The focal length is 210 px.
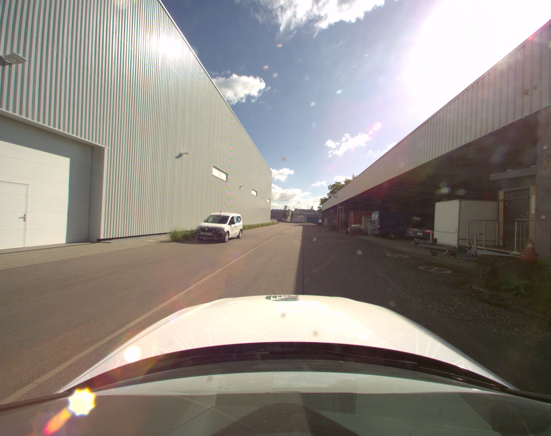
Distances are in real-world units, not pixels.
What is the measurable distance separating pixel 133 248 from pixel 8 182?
4.29 metres

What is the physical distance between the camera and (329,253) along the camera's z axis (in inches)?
362

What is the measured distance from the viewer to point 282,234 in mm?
20919

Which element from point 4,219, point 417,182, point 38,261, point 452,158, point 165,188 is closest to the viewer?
point 38,261

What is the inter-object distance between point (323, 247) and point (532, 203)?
788cm

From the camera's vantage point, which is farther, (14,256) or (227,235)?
(227,235)

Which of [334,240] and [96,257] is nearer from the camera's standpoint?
[96,257]

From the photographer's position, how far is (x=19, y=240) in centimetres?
733

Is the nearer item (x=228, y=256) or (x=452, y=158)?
(x=228, y=256)

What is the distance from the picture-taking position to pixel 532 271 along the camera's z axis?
158 inches

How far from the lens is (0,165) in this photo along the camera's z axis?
22.4 ft

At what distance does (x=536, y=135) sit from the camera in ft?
14.6

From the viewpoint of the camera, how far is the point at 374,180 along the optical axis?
14595 millimetres

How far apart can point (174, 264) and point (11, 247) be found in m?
6.03

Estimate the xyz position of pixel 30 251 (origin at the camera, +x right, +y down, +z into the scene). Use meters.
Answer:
(-8.71, 1.19, 7.21)

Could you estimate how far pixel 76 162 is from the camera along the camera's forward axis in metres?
9.04

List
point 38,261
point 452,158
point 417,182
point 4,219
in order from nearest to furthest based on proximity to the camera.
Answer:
point 38,261
point 4,219
point 452,158
point 417,182

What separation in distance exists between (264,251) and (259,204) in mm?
33786

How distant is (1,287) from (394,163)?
14.6m

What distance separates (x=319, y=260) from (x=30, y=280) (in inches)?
299

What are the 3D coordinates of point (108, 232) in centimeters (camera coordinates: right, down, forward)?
(-826, 76, 995)

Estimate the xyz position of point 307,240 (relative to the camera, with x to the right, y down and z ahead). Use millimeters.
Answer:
(2006, 1685, 14621)

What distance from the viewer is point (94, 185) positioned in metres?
9.67
